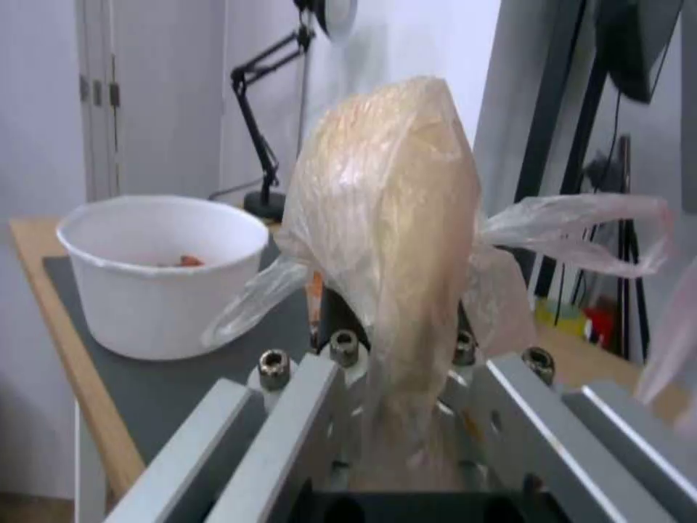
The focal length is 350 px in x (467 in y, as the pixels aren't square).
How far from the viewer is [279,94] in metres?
1.077

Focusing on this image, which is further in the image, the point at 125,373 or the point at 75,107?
the point at 75,107

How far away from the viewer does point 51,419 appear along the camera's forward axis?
106.6cm

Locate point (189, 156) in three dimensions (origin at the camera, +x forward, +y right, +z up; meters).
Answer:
(1.201, -0.549, 0.274)

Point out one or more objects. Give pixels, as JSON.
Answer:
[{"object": "bowl", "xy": [165, 273]}]

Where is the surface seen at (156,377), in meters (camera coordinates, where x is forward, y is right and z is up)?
(0.396, -0.219, -0.096)

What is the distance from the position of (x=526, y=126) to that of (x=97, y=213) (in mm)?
934

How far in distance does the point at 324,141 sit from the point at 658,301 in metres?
2.921

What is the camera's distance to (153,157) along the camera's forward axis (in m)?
1.091

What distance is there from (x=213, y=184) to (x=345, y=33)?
729mm

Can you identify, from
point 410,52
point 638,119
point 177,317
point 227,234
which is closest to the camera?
point 177,317

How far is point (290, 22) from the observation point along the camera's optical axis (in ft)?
3.316

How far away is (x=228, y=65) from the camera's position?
48.04 inches

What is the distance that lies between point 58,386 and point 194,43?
883mm

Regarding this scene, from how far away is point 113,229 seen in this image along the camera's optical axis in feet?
1.551

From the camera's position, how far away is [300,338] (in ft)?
1.616

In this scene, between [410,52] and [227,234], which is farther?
[410,52]

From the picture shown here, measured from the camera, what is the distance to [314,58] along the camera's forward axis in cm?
103.2
